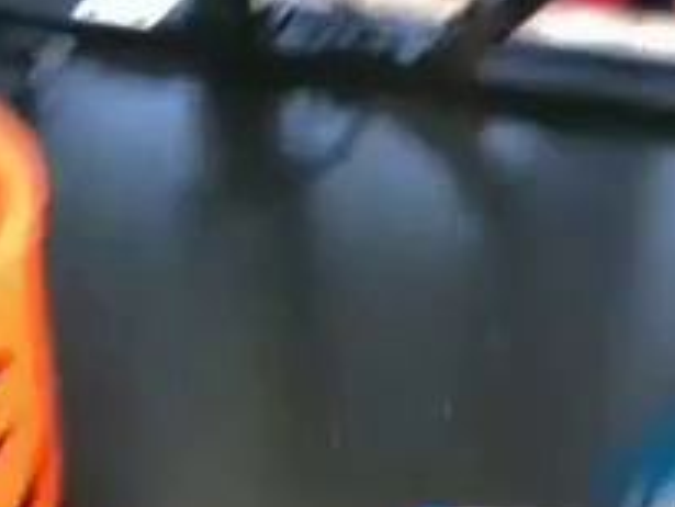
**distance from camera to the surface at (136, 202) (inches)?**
22.5 inches

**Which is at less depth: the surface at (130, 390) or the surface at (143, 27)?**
The surface at (130, 390)

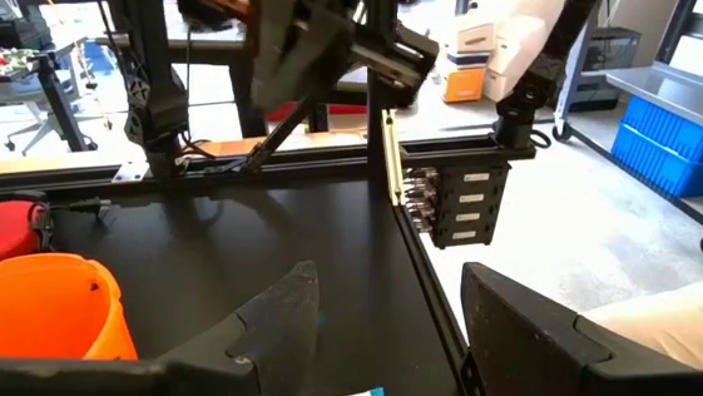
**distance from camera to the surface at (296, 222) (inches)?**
23.0 inches

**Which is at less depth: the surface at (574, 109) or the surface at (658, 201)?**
The surface at (658, 201)

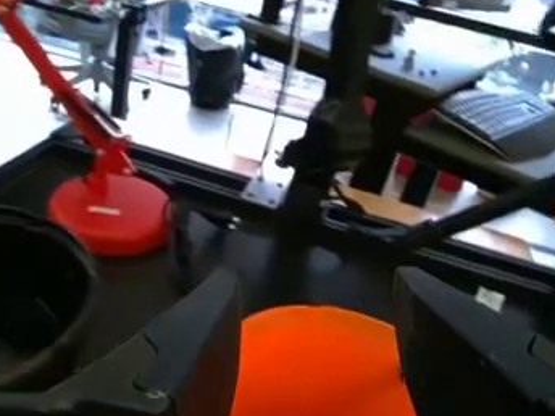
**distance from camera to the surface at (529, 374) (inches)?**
2.5 inches

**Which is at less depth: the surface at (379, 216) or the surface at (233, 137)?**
The surface at (379, 216)

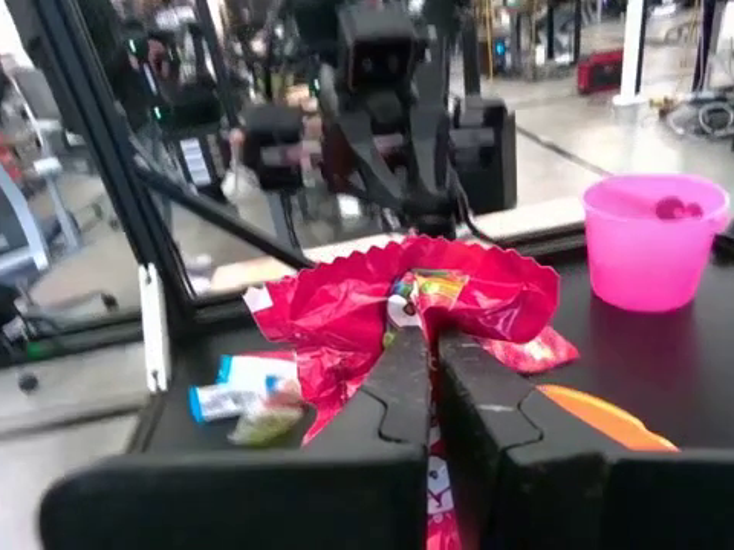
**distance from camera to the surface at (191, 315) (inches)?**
26.7 inches

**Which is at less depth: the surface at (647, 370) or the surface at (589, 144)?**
The surface at (647, 370)

